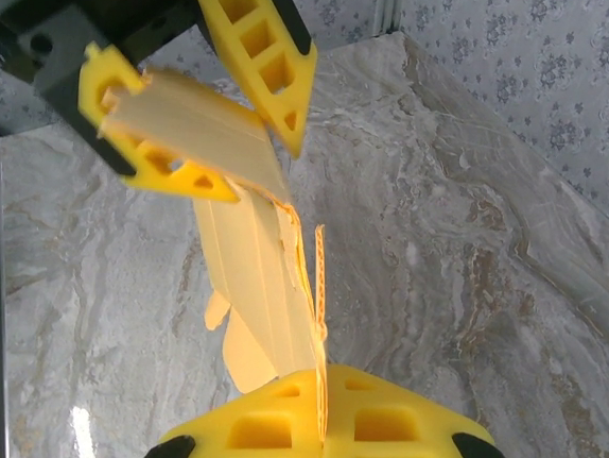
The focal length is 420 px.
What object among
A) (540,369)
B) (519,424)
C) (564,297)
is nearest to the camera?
(519,424)

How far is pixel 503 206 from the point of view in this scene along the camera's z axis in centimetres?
53.2

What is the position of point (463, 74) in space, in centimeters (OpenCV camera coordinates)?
(27.0, -26.2, 69.5)

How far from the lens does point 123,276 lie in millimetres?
487

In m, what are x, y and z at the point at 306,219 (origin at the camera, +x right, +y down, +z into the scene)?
(0.002, -0.012, 0.530)

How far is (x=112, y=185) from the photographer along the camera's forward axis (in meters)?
0.572

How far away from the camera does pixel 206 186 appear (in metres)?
0.150

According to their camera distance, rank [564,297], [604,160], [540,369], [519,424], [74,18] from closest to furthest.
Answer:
1. [74,18]
2. [519,424]
3. [540,369]
4. [564,297]
5. [604,160]

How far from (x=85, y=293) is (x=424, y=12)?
70.5 centimetres

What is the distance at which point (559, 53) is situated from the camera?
1.715 feet

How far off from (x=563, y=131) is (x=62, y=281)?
26.35 inches

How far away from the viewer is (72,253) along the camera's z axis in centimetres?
50.8

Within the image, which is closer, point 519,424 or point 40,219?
point 519,424

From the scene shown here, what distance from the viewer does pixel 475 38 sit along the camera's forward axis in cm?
64.4

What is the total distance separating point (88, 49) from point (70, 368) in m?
0.398

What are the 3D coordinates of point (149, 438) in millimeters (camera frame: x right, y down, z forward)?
(-144, 194, 385)

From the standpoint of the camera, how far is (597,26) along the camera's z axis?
0.468 metres

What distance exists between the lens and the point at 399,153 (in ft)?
1.947

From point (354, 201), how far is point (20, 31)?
1.462ft

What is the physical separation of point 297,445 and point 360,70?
2.386 feet

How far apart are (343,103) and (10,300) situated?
1.705ft

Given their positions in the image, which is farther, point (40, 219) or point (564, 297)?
point (40, 219)

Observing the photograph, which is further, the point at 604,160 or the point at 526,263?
the point at 604,160
